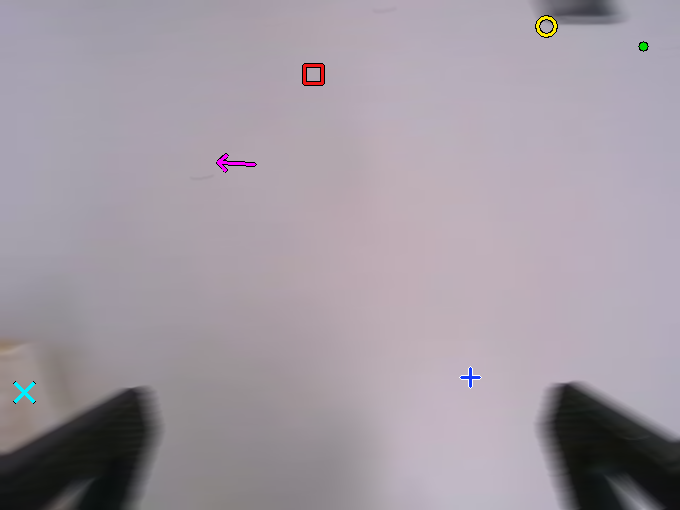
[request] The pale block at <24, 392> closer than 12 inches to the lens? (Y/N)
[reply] Y
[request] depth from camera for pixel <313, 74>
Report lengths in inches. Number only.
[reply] 9.4
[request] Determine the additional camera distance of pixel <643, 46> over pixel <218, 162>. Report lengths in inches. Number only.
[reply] 4.1
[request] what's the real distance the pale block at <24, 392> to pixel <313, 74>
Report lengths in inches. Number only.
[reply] 7.9
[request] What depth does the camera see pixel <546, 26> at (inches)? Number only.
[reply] 11.7
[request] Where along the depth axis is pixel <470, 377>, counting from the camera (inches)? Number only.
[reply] 7.8
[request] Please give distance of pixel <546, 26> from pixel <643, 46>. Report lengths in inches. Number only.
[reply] 3.2
